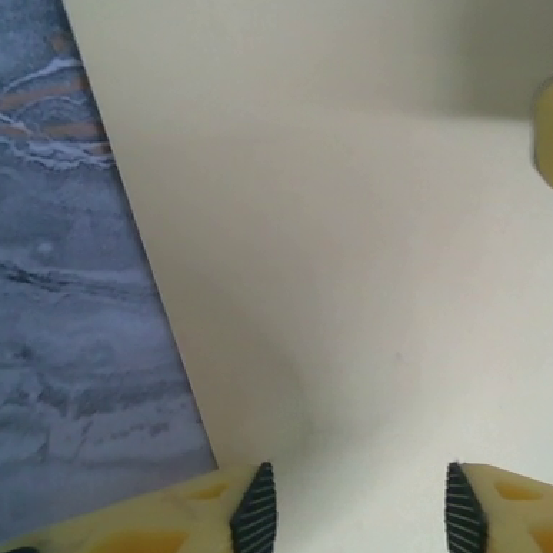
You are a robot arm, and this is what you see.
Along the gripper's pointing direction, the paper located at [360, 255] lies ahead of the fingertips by 3cm.
